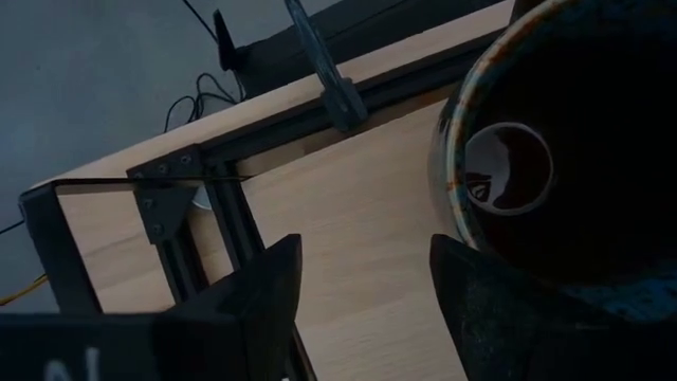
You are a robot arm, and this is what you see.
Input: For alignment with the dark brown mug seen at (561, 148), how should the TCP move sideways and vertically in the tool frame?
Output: Right: 0.106m; up: 0.017m
